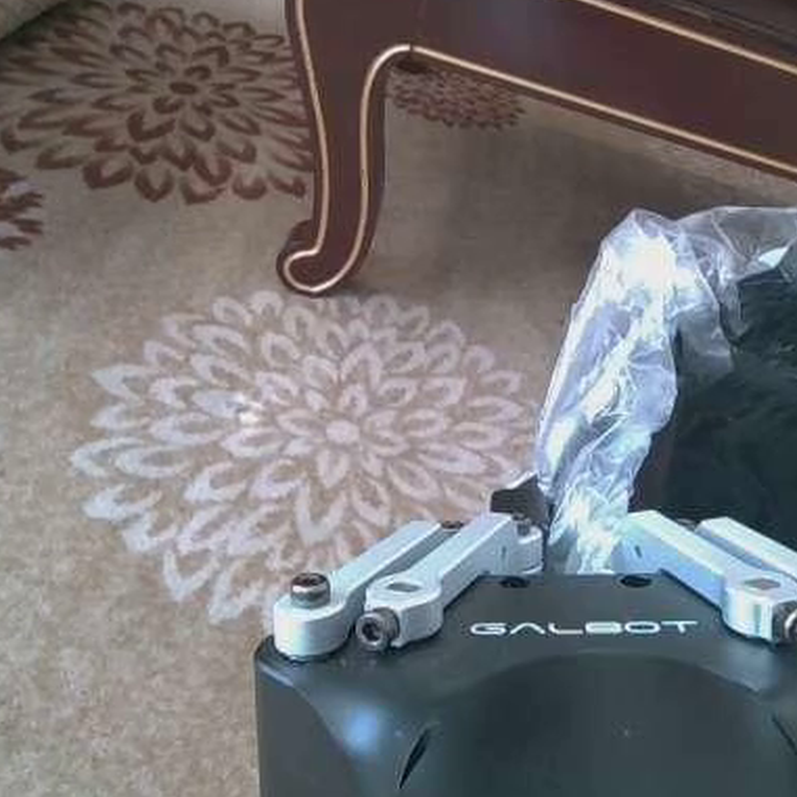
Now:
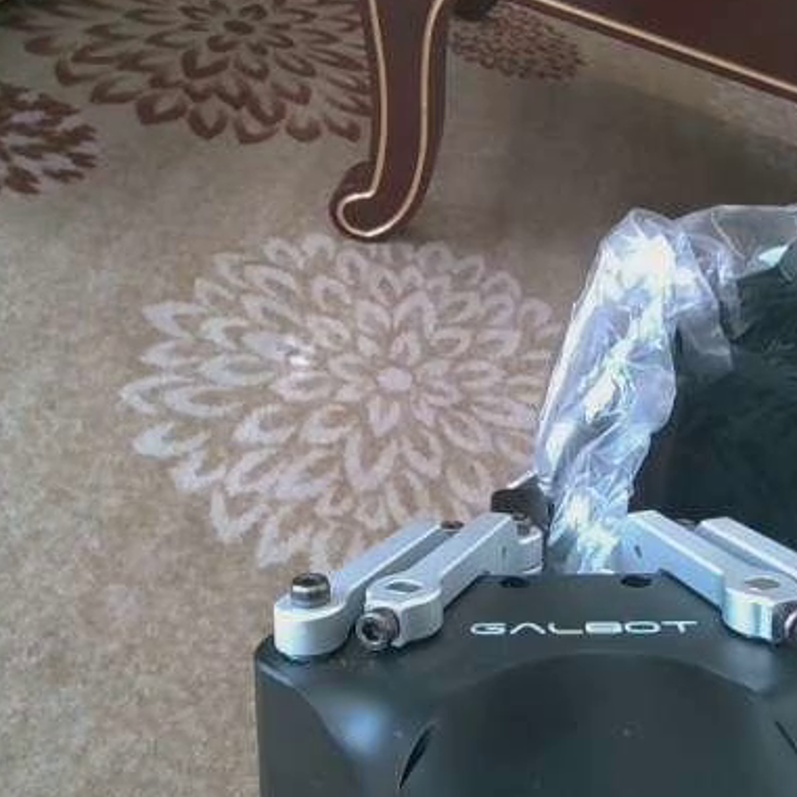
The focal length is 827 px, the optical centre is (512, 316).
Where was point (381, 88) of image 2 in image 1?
[322, 150]
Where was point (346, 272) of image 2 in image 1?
[293, 328]
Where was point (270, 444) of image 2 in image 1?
[221, 501]
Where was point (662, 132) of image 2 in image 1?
[600, 177]
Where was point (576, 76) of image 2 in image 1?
[516, 124]
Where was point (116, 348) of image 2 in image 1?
[66, 413]
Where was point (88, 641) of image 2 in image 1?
[42, 707]
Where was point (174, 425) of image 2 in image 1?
[125, 487]
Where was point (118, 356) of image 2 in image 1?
[68, 421]
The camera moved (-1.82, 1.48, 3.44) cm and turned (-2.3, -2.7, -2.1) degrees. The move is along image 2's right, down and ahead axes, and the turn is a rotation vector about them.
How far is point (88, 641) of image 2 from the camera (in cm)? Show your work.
Same point in image 1: (42, 707)
Lens distortion: small
With the camera's turn undone = (42, 707) rotated by (2.3, 2.7, 2.1) degrees = (87, 642)
Parallax in x = 87 - 88 = -1 px, too small to triangulate
Depth by eye ≈ 51.8 cm
